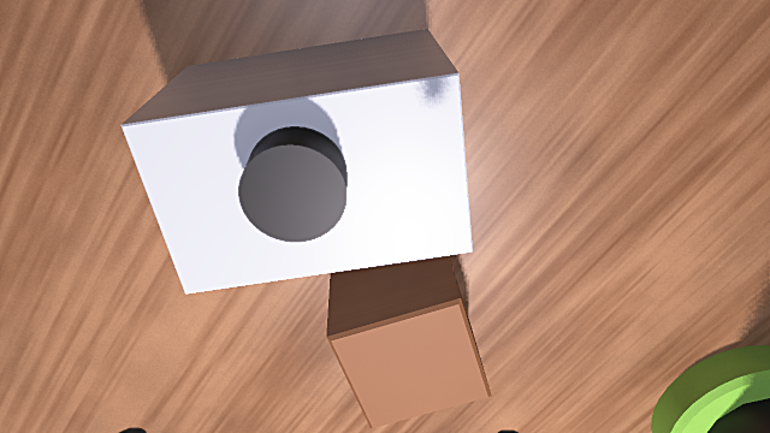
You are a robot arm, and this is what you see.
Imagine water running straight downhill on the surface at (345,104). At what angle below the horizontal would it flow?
0°
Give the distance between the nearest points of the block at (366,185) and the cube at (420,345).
3.0 cm
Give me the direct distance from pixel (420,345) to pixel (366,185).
7.8 cm
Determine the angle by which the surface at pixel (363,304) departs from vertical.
0°
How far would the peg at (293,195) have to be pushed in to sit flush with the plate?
1.4 cm
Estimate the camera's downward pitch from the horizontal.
62°
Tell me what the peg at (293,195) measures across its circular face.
2.7 cm
